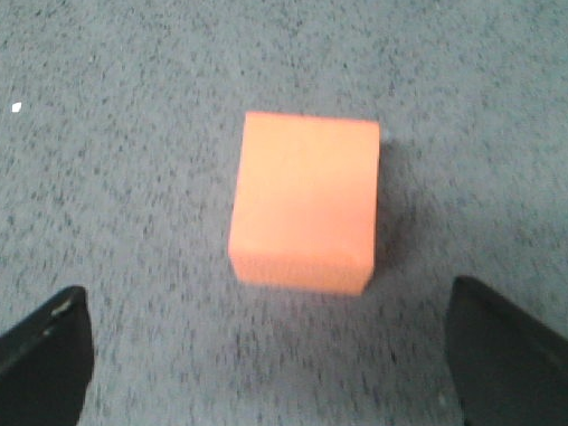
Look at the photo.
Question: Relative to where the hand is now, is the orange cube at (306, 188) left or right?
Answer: Right, that's it.

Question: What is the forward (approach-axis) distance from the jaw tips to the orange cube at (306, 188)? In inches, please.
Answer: Approximately 4.5 inches.

